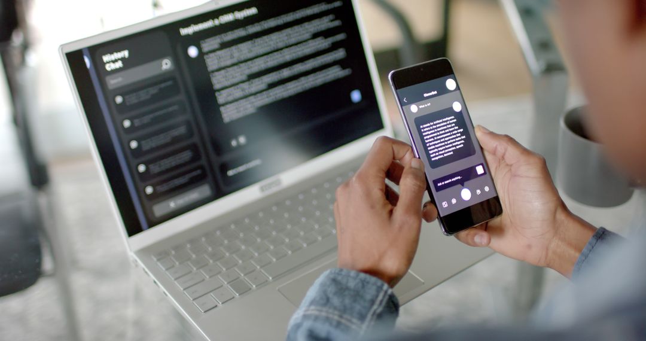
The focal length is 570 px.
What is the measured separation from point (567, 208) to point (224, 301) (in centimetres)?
49

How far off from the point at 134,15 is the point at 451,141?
60 cm

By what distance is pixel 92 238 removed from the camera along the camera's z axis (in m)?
1.81

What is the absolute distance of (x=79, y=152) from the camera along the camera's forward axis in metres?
2.21

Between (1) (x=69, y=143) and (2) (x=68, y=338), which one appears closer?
(2) (x=68, y=338)

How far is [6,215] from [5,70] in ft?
1.23

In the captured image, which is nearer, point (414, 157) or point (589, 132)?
point (414, 157)

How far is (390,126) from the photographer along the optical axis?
1033 millimetres

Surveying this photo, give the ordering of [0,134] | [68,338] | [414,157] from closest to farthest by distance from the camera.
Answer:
[414,157] < [68,338] < [0,134]

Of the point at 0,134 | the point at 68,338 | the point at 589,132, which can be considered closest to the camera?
the point at 589,132

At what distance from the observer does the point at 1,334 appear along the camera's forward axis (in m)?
1.47

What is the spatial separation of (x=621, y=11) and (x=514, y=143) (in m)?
0.40

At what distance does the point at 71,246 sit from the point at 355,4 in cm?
127

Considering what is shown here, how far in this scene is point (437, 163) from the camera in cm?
77

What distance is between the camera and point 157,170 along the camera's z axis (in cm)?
86

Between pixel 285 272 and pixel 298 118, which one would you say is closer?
pixel 285 272

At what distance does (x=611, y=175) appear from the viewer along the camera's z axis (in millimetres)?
892

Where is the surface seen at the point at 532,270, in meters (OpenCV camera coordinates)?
(0.47, 0.23, 1.28)

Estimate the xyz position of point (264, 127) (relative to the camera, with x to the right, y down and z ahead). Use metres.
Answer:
(-0.10, -0.07, 0.93)

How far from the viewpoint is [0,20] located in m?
1.25

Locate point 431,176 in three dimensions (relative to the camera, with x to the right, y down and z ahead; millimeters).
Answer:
(147, 8, 768)

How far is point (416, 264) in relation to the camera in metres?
0.80

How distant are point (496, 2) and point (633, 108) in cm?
304
